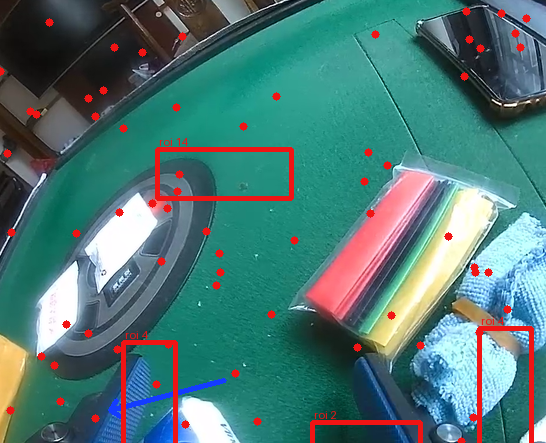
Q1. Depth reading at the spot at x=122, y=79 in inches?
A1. Roughly 96.3in.

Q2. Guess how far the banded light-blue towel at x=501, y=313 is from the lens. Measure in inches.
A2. It's roughly 3.6in from the lens.

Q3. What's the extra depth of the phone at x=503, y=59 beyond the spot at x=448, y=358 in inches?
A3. The phone at x=503, y=59 is 4.5in farther back.

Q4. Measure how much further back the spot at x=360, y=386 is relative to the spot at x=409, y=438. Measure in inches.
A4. Estimated 1.4in.

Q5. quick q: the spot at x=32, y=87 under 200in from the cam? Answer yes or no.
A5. Yes.

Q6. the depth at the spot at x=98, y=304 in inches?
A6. It's roughly 11.0in from the lens.

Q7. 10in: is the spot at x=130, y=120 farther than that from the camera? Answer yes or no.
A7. Yes.

